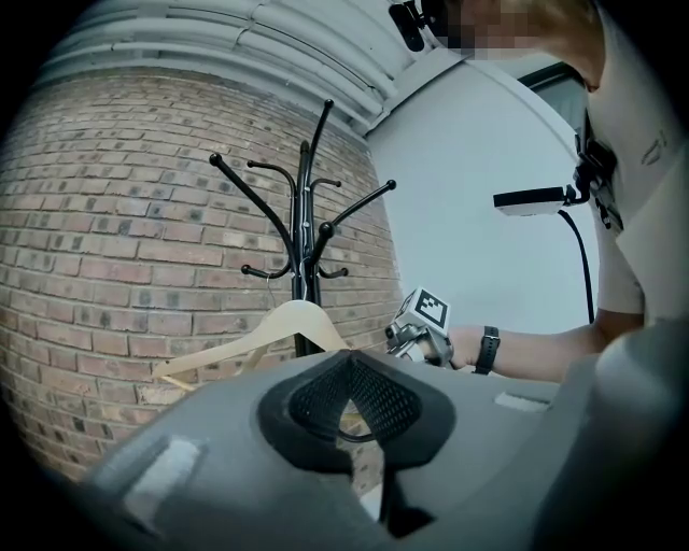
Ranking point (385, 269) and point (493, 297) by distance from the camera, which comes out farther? Point (385, 269)
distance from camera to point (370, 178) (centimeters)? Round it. Approx. 97 cm
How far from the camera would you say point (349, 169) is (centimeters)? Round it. Approx. 84 cm
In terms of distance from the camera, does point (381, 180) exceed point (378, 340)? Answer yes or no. Yes
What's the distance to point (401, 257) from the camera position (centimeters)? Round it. Approx. 89 cm
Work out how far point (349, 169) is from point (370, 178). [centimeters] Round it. Approx. 20 cm
